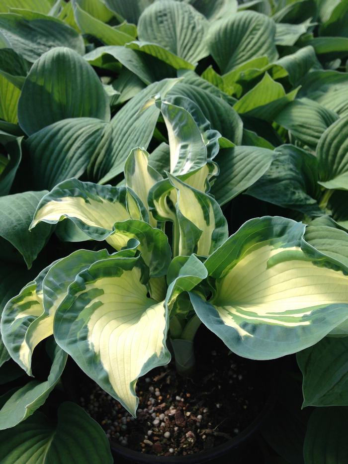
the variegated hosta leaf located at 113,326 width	0.078 meters
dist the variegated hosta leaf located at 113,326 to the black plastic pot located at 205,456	0.159 meters
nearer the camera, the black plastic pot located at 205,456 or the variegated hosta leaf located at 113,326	The variegated hosta leaf
